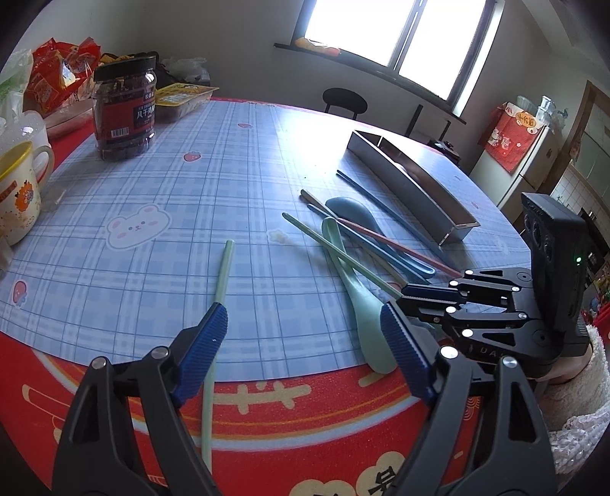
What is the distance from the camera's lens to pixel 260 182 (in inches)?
10.68

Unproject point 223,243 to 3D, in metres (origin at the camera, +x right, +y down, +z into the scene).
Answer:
(-0.070, -0.002, 0.193)

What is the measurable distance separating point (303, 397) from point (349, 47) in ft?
5.44

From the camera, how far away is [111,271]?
139 mm

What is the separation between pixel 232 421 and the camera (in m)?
0.10

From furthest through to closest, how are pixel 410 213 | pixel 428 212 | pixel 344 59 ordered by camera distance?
1. pixel 344 59
2. pixel 410 213
3. pixel 428 212

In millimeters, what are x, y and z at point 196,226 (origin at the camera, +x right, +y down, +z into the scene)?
(-99, -17, 198)

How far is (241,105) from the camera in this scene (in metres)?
0.49

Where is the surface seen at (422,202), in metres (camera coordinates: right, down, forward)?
(0.167, -0.060, 0.302)

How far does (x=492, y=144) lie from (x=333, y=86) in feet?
4.74

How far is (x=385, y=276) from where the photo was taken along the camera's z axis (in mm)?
219

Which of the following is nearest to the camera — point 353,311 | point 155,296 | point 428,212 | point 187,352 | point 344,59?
point 187,352

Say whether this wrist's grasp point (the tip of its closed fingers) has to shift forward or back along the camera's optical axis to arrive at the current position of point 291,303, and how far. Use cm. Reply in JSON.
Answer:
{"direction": "forward", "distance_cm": 4.2}

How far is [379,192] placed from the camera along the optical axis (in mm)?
336

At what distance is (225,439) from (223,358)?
5.4cm

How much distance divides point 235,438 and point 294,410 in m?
0.04

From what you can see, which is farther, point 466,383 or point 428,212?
point 428,212

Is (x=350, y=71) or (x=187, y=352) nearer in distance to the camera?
(x=187, y=352)

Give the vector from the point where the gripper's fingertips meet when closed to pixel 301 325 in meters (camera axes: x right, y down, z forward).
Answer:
(-0.002, 0.023, 0.032)

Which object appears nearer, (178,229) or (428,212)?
(178,229)

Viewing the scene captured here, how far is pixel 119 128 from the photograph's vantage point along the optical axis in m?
0.20

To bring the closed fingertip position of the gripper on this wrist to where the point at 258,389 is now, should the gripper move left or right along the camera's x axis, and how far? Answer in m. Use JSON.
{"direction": "left", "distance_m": 0.028}

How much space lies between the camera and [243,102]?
0.51 m

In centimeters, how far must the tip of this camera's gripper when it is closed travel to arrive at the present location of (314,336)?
4.2

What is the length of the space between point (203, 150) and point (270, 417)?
0.33 meters

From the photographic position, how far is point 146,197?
0.666 feet

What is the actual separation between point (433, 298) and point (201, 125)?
0.43m
